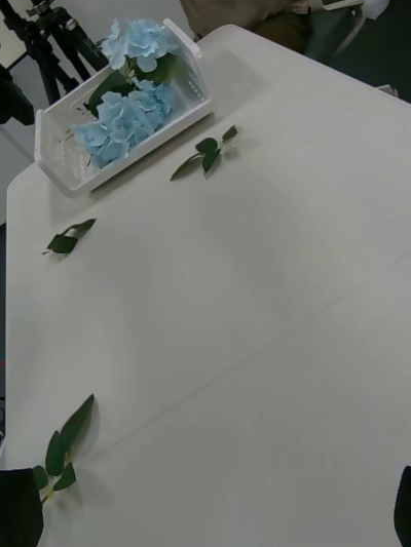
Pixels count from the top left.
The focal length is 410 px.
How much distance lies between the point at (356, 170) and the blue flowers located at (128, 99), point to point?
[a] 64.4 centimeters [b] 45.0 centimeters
[b]
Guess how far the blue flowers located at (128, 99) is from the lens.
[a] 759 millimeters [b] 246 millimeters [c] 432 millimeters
[a]
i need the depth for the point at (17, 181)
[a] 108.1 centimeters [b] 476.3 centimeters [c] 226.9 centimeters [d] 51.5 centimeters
[a]
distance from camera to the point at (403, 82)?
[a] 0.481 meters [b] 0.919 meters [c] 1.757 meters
[c]
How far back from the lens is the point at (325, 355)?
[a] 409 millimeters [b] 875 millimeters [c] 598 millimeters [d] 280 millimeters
[a]
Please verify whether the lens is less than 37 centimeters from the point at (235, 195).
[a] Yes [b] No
[b]
